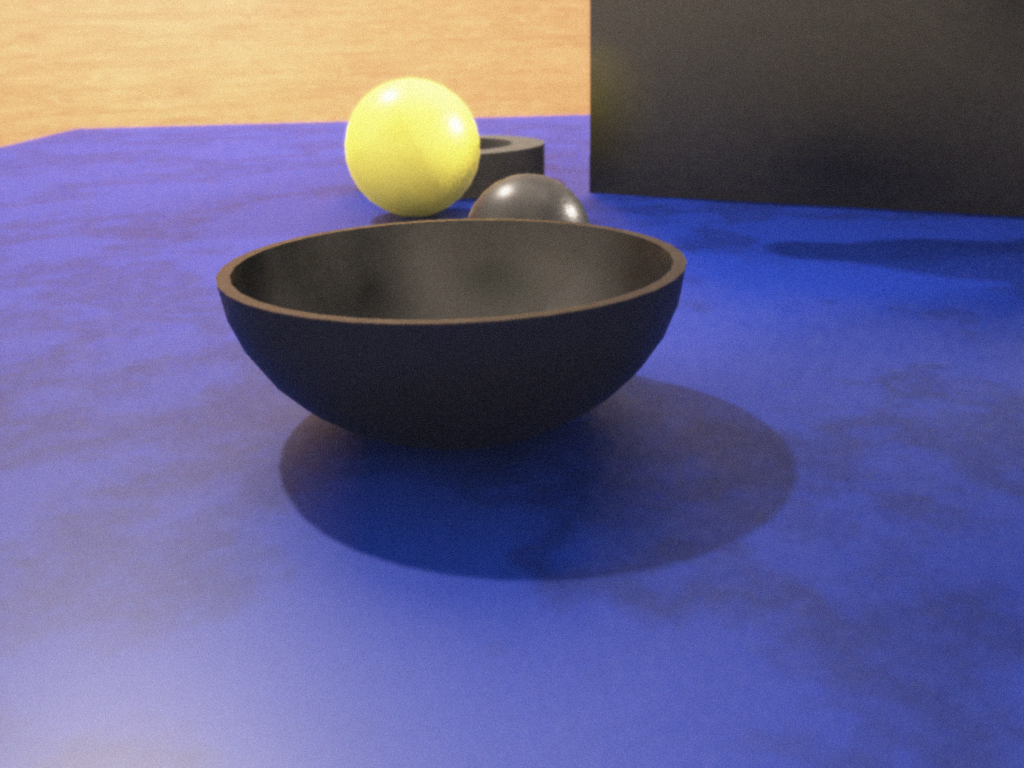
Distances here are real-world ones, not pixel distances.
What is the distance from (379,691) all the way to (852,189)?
427 mm

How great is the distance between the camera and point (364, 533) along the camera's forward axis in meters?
0.184

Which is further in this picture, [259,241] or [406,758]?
[259,241]

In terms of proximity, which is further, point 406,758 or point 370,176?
point 370,176

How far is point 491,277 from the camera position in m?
0.277

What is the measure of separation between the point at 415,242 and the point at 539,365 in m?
0.101

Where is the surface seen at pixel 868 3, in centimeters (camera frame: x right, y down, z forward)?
(16.8, -18.0, 46.6)

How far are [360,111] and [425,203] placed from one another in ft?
0.174

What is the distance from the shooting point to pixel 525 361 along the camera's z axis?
0.610ft

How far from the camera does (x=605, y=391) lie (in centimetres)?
20.8

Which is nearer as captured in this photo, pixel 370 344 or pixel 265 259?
pixel 370 344

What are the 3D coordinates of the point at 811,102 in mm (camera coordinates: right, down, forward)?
(149, -140, 491)

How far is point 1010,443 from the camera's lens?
0.710 ft

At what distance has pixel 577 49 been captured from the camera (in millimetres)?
3388

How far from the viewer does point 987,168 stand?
46.5 centimetres

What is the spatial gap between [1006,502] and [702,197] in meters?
0.363

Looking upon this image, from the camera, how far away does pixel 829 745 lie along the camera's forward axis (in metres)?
0.127

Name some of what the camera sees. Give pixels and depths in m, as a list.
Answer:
- bowl [453, 359]: 0.182 m
